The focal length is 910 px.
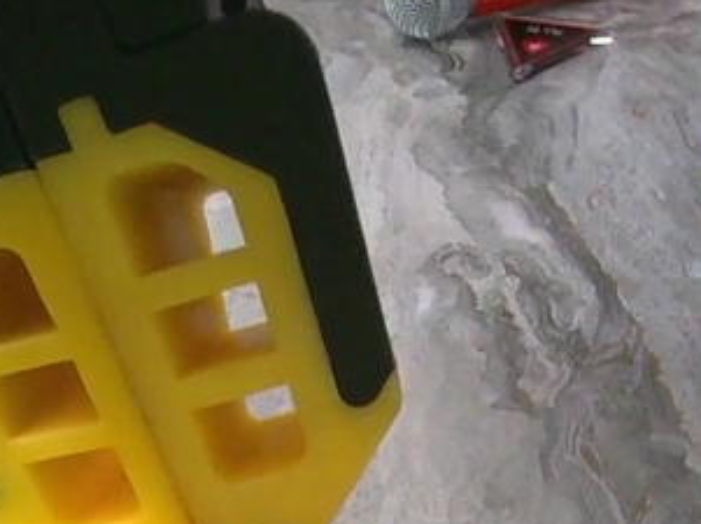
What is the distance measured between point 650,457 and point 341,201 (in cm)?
29.7

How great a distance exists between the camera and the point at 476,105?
0.528 metres

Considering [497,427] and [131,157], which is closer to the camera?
[131,157]

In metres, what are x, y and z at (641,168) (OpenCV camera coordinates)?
(0.139, -0.044, 0.474)

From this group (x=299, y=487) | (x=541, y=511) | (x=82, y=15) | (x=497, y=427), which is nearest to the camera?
(x=82, y=15)

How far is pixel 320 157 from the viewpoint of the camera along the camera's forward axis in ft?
0.262

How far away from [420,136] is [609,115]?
0.097m

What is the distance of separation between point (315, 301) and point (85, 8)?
0.033 meters

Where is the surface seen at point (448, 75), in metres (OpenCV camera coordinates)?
(0.054, -0.107, 0.556)

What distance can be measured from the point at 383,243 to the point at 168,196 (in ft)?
1.199

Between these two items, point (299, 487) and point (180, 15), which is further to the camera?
point (299, 487)

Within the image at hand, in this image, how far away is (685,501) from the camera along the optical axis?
332 mm

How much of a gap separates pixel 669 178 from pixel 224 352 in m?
0.414

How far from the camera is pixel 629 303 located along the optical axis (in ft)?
1.333

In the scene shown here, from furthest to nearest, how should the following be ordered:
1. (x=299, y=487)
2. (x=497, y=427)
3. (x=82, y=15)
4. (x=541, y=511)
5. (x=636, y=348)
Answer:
1. (x=636, y=348)
2. (x=497, y=427)
3. (x=541, y=511)
4. (x=299, y=487)
5. (x=82, y=15)

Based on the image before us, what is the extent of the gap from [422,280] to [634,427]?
0.115 metres

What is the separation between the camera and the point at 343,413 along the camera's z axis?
9.1 cm

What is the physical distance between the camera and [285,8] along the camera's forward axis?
25.29 inches

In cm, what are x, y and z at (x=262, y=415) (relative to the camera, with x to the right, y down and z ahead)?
(-1.0, 1.7, 9.8)

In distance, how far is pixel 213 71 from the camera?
7.6cm

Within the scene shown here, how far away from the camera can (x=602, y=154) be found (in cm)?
48.5

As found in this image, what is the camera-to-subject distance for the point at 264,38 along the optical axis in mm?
75

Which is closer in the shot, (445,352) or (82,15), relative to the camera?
(82,15)
